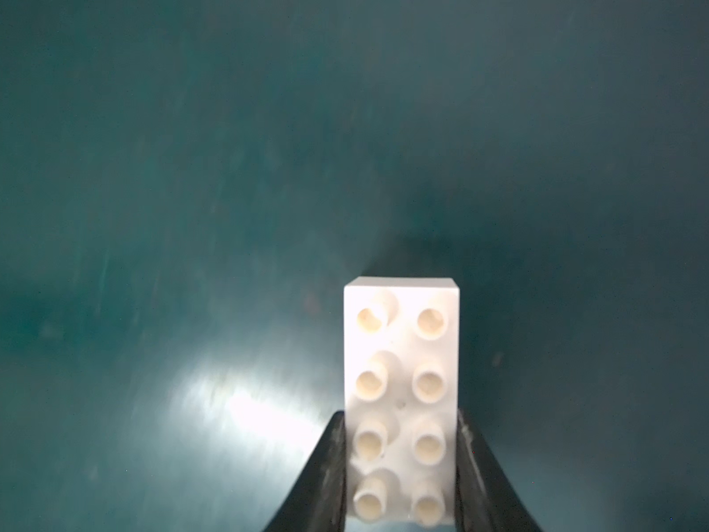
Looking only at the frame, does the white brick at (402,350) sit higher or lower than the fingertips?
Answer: higher
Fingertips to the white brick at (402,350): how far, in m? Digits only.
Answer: 0.032
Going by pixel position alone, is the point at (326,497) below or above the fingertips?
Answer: below
